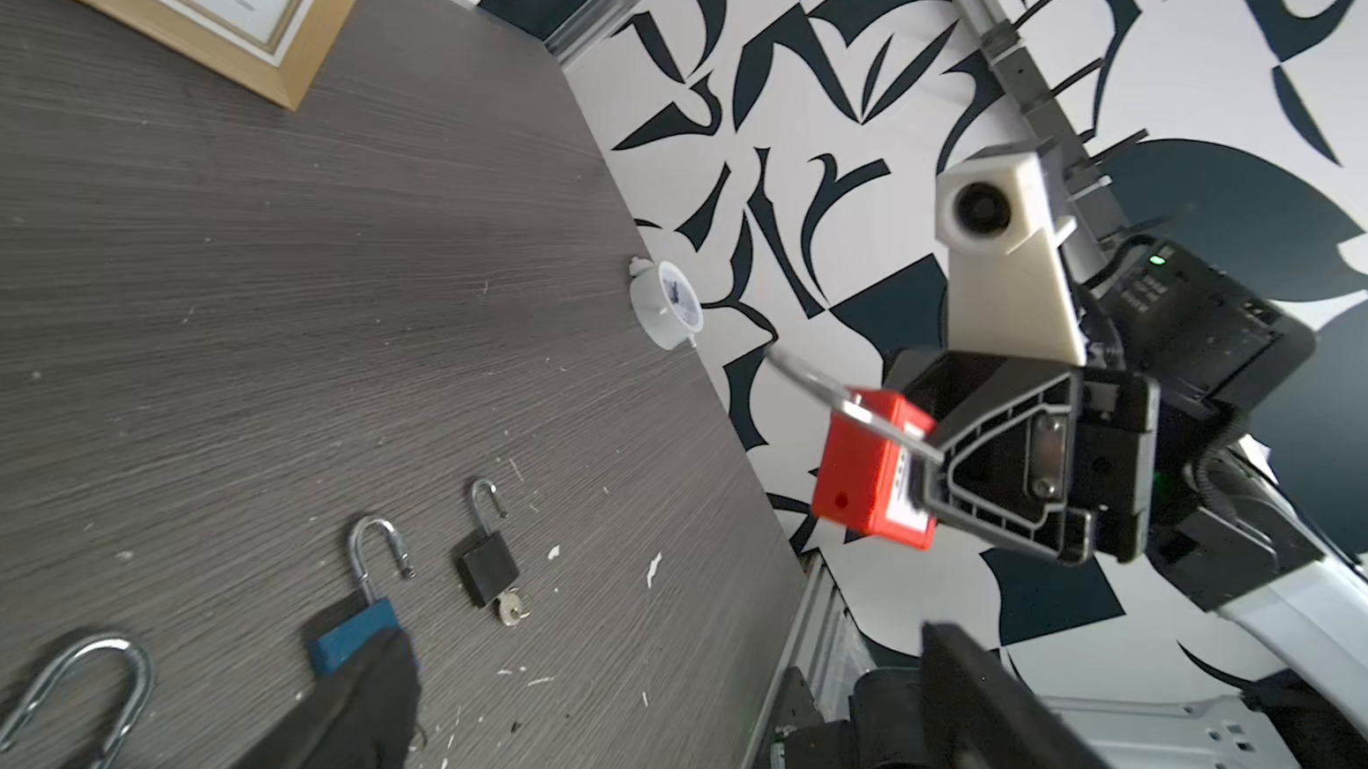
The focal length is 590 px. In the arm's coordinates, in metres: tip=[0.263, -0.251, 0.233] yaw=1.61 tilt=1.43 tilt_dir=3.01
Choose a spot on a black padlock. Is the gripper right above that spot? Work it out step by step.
Black padlock: pixel (487, 567)
Where the gripper would land: below the picture
Gap right in the picture ≈ 0.104 m
Gap up in the picture ≈ 0.138 m
Picture right, in the arm's axes = (cos(yaw), sin(yaw)) = (cos(1.61), sin(1.61)) = (-0.039, 0.999)
Picture up, in the arm's axes = (-sin(yaw), cos(yaw)) = (-0.999, -0.039)
Move = gap right × picture right + gap up × picture up = 0.104 × (-0.039, 0.999) + 0.138 × (-0.999, -0.039) = (-0.142, 0.099) m
New position = tip + move = (0.263, -0.251) + (-0.142, 0.099) = (0.121, -0.152) m
Distance to move = √((-0.142)² + 0.099²) = 0.173 m
Lined up (within 0.02 m)? 0.173 ≥ 0.02, so no
